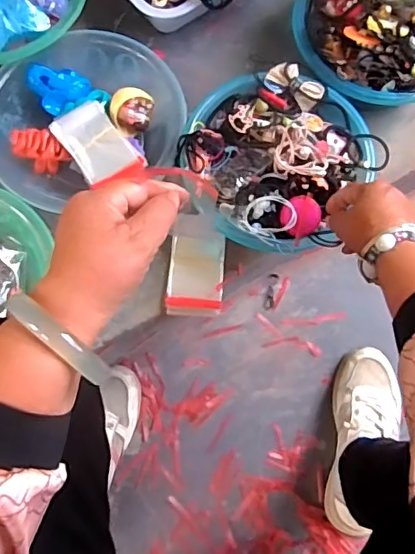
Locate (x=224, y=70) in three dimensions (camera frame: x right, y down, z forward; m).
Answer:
(0.024, -0.290, 0.707)

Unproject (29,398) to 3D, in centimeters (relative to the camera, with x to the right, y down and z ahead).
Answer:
(-9.8, 6.5, 29.7)

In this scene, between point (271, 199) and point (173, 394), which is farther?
point (173, 394)

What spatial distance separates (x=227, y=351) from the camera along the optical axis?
82.1 cm

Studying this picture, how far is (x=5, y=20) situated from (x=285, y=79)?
1.153 ft

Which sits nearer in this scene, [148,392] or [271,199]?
[271,199]

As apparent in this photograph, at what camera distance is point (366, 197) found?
460mm

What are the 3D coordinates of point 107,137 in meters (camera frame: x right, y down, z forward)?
(-0.122, -0.171, 0.624)

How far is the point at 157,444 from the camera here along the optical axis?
78.3cm

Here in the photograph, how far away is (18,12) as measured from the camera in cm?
61.5

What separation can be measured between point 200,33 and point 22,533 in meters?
0.657

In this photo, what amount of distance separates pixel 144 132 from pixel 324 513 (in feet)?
1.926

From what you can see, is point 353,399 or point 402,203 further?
point 353,399

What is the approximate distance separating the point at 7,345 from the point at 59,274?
4.9 cm

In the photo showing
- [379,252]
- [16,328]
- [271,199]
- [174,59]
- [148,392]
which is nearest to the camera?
[16,328]

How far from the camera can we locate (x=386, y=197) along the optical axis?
0.458m

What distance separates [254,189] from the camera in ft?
1.847

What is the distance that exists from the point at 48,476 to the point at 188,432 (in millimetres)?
504

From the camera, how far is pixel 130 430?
75.7cm

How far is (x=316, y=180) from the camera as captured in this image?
56.9cm

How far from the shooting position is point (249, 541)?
0.764 meters

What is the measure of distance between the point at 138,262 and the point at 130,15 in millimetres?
554

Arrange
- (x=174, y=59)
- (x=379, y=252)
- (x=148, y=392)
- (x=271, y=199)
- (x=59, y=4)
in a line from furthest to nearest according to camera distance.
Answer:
(x=148, y=392), (x=174, y=59), (x=59, y=4), (x=271, y=199), (x=379, y=252)
